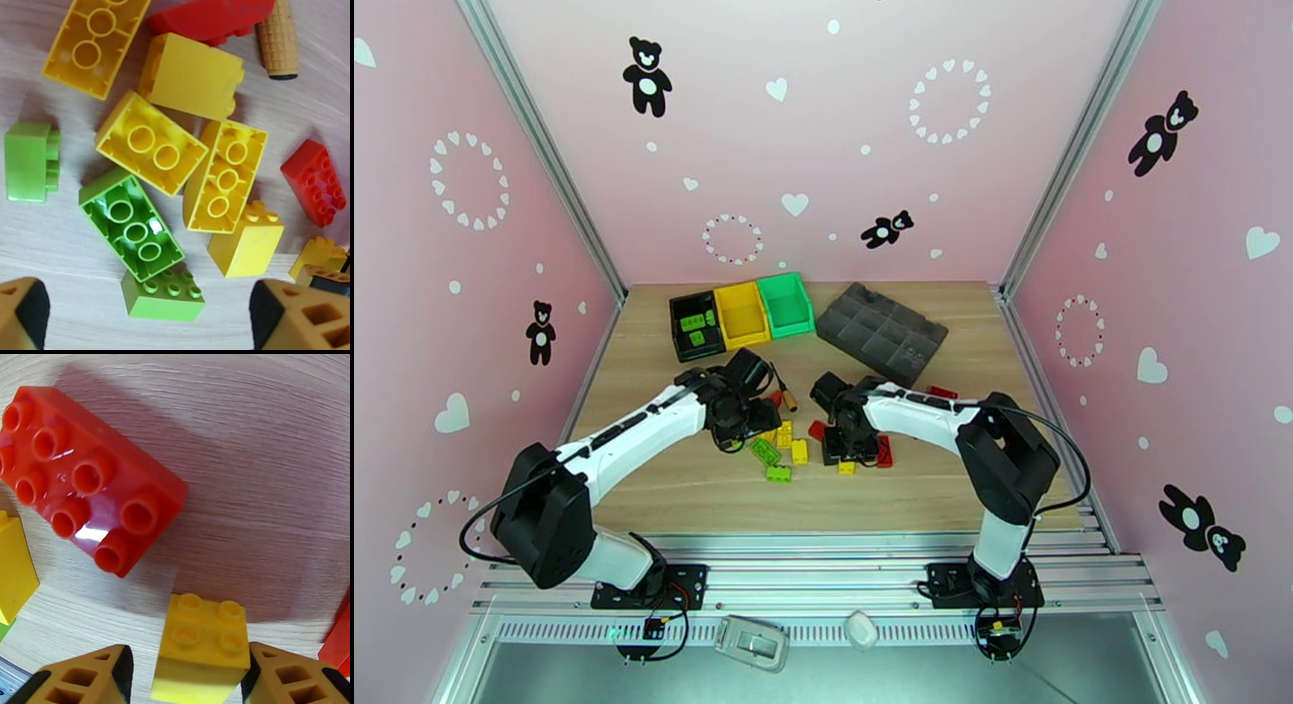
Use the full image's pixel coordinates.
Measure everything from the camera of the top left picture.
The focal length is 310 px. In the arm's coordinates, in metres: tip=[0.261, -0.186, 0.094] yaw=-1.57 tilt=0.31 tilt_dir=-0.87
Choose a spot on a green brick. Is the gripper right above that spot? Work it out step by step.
Green brick: at (129, 224)
Going straight down, the gripper lands at: (119, 206)
Offset right in the image ≈ 0.005 m
Offset up in the image ≈ -0.012 m
Image right, in the arm's axes = (cos(yaw), sin(yaw)) = (cos(-1.57), sin(-1.57)) = (0.001, -1.000)
Image up, in the arm's axes = (-sin(yaw), cos(yaw)) = (1.000, 0.001)
Move = offset right · image right + offset up · image up = 0.005 · (0.001, -1.000) + (-0.012) · (1.000, 0.001) = (-0.012, -0.005) m
New position = tip + move = (0.261, -0.186) + (-0.012, -0.005) = (0.249, -0.191) m
Length of the move = √((-0.012)² + (-0.005)²) = 0.013 m
Lined up (within 0.02 m)? 0.013 < 0.02, so yes
